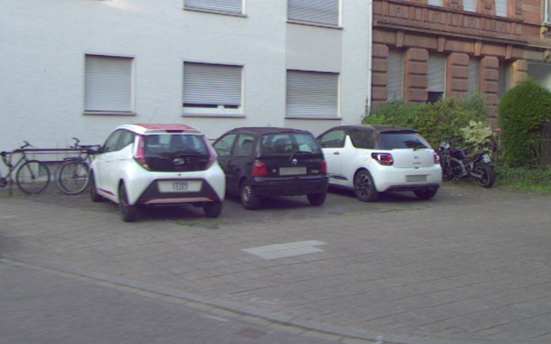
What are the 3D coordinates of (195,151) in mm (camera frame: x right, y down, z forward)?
(-1265, -303, 9527)

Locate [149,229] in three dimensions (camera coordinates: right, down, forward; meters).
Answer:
(-1.82, 0.79, 8.74)

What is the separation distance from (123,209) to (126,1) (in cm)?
775

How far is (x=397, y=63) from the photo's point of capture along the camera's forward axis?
21.7m

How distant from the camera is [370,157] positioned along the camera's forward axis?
1222 cm

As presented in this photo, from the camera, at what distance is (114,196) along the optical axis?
972cm

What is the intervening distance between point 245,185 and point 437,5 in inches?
556

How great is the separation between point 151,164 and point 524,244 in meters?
5.26

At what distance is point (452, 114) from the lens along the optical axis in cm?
1751

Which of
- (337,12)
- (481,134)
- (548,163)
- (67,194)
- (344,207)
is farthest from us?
(337,12)

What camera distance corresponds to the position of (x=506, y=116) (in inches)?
639

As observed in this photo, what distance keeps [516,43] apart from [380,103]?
8.99 metres

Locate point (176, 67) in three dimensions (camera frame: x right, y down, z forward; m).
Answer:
(-2.67, -2.66, 16.13)

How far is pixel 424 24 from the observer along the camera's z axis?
21666mm

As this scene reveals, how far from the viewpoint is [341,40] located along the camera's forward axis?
64.6ft

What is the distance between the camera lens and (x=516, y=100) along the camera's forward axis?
1591 cm

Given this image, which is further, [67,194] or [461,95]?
[461,95]

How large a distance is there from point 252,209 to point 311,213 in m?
1.05

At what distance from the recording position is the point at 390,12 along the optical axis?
21.0 m

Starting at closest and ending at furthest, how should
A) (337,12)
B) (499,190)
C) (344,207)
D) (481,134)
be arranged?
1. (344,207)
2. (499,190)
3. (481,134)
4. (337,12)

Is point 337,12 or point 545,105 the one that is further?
point 337,12

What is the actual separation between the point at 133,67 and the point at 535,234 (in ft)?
33.4

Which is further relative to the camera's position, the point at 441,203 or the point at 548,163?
the point at 548,163
